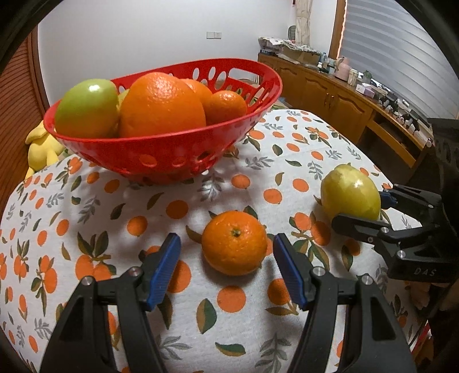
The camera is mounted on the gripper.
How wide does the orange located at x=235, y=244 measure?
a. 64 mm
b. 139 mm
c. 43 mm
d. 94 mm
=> c
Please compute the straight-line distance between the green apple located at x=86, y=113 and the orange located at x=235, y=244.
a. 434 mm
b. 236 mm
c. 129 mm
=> c
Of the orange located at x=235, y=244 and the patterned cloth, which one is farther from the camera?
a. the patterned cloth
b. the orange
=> a
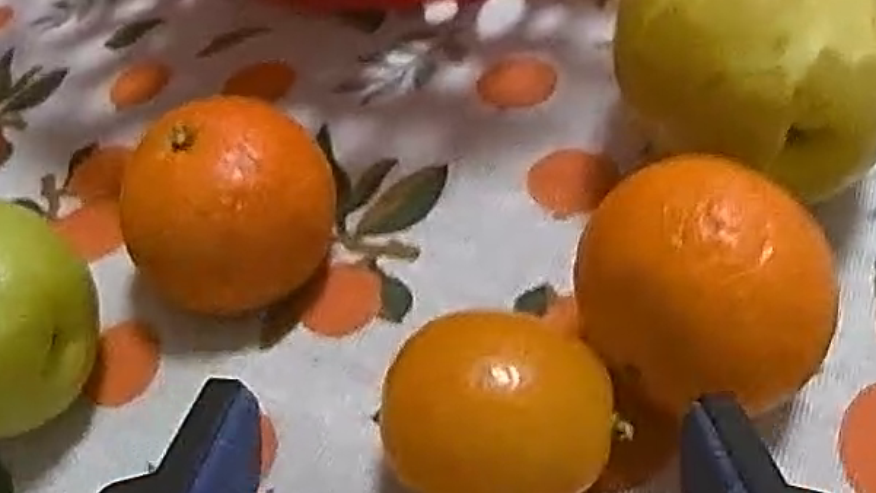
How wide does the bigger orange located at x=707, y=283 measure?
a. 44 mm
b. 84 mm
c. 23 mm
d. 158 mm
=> a
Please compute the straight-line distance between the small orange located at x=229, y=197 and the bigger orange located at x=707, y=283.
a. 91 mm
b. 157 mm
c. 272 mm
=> a
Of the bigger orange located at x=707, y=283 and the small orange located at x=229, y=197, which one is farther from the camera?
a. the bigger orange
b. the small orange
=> b
